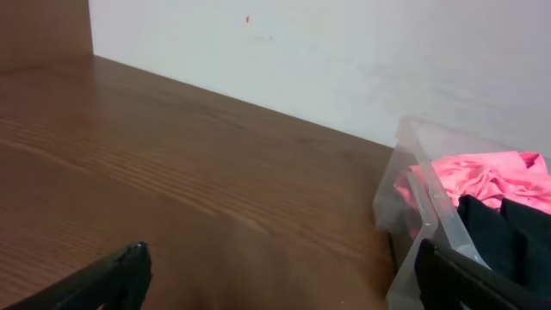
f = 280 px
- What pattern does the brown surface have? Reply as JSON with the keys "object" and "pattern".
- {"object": "brown surface", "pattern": "wood grain"}
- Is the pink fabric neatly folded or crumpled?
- The pink fabric is crumpled.
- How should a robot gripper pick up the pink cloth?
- Pinch a raised fold of the cloth gently and lift it straight up so it clears the sides of the bin.
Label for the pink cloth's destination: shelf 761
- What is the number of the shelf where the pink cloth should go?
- The pink cloth should go to shelf 761.
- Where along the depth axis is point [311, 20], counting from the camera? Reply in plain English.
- The distance between the lens and point [311, 20] is 54.3 cm.
